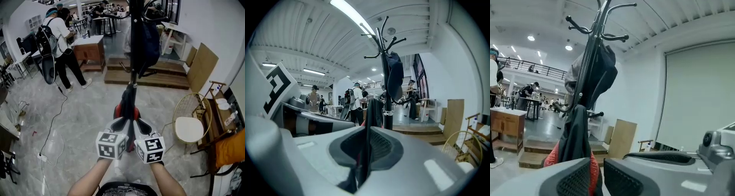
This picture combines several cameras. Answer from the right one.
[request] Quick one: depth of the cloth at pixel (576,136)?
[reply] Looks like 14.5cm.
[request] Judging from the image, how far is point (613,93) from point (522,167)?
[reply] Looks like 272.1cm.
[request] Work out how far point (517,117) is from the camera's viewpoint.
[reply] It's roughly 92.1cm from the lens.
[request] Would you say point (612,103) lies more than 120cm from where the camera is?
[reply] yes
